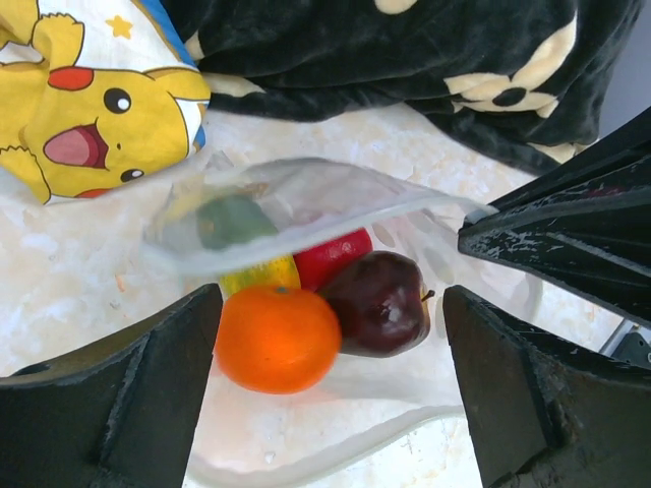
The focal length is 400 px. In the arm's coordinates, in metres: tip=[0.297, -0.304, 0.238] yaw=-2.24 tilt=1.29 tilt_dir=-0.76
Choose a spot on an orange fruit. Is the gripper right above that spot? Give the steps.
Orange fruit: pixel (279, 334)
Spot straight below the gripper: (291, 333)
Gap right in the image ~ -0.007 m
Gap up in the image ~ -0.001 m
Image right, in the arm's axes = (cos(yaw), sin(yaw)) = (cos(-2.24), sin(-2.24)) = (-0.620, -0.784)
Image up, in the arm's axes = (-sin(yaw), cos(yaw)) = (0.784, -0.620)
Move = gap right * image right + gap up * image up = -0.007 * (-0.620, -0.784) + (-0.001) * (0.784, -0.620) = (0.004, 0.006) m
Goal = tip + move = (0.297, -0.304) + (0.004, 0.006) = (0.301, -0.298) m
Distance to move = sqrt(0.004**2 + 0.006**2) = 0.007 m
Lined up (within 0.02 m)? 0.007 < 0.02, so yes
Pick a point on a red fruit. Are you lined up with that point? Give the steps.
Red fruit: pixel (319, 263)
Spot straight below the gripper: (291, 333)
Gap right in the image ~ 0.029 m
Gap up in the image ~ 0.061 m
Image right, in the arm's axes = (cos(yaw), sin(yaw)) = (cos(-2.24), sin(-2.24)) = (-0.620, -0.784)
Image up, in the arm's axes = (-sin(yaw), cos(yaw)) = (0.784, -0.620)
Move = gap right * image right + gap up * image up = 0.029 * (-0.620, -0.784) + 0.061 * (0.784, -0.620) = (0.030, -0.061) m
Goal = tip + move = (0.297, -0.304) + (0.030, -0.061) = (0.327, -0.365) m
Distance to move = sqrt(0.030**2 + (-0.061)**2) = 0.068 m
Lined up (within 0.02 m)? 0.068 >= 0.02, so no
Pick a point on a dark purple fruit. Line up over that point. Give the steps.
Dark purple fruit: pixel (376, 299)
Spot straight below the gripper: (291, 333)
Gap right in the image ~ 0.053 m
Gap up in the image ~ 0.024 m
Image right, in the arm's axes = (cos(yaw), sin(yaw)) = (cos(-2.24), sin(-2.24)) = (-0.620, -0.784)
Image up, in the arm's axes = (-sin(yaw), cos(yaw)) = (0.784, -0.620)
Move = gap right * image right + gap up * image up = 0.053 * (-0.620, -0.784) + 0.024 * (0.784, -0.620) = (-0.014, -0.056) m
Goal = tip + move = (0.297, -0.304) + (-0.014, -0.056) = (0.283, -0.360) m
Distance to move = sqrt((-0.014)**2 + (-0.056)**2) = 0.058 m
Lined up to begin with (within 0.02 m)? 0.058 >= 0.02, so no
